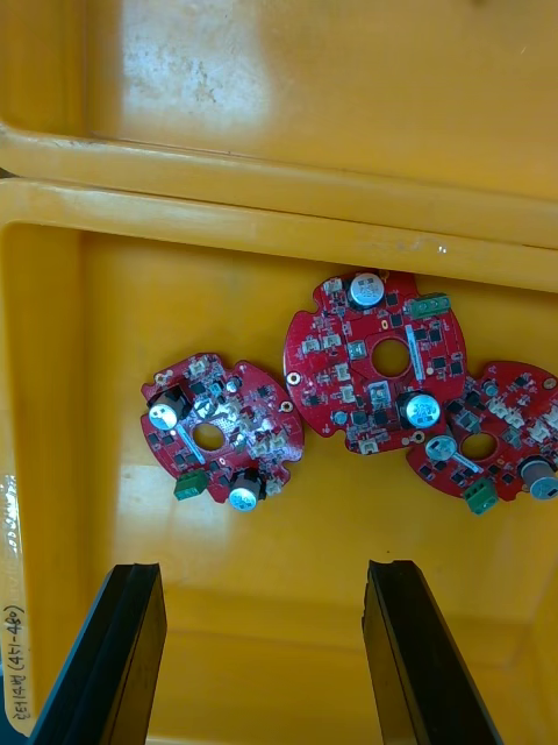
width check, the green connector at pixel (481, 495) vs 4.4 centimeters: is it wider No
